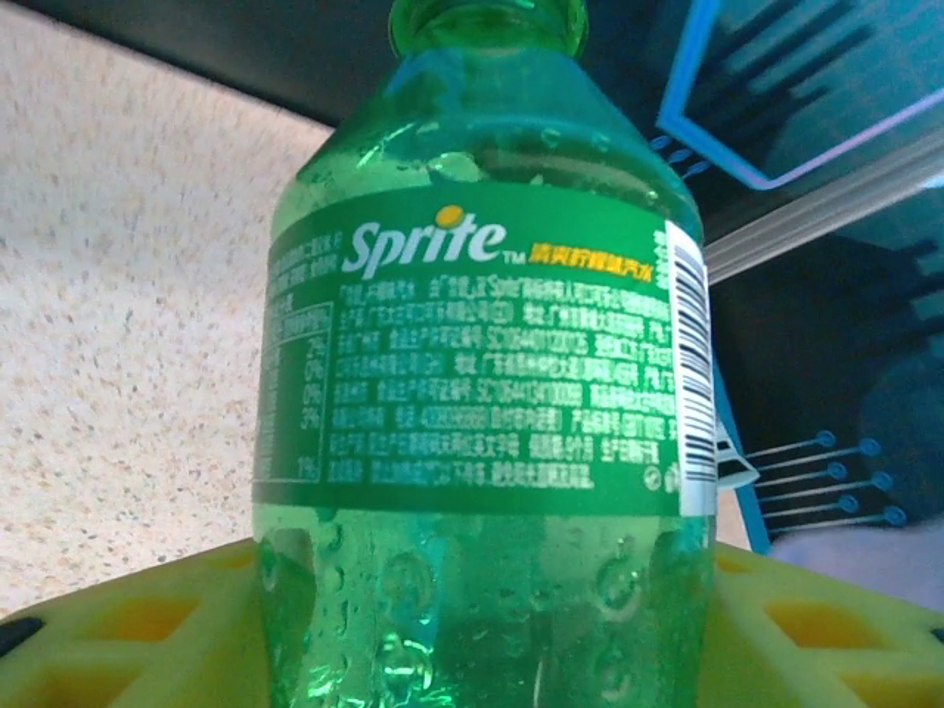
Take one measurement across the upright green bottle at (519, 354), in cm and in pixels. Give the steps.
Physical span: about 6.1 cm
Edge pixels: (261, 354), (711, 354)
Span in the image = 711 - 261 = 450 px
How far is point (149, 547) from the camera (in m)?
0.27
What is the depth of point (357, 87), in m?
0.42
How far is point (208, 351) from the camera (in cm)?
32.3
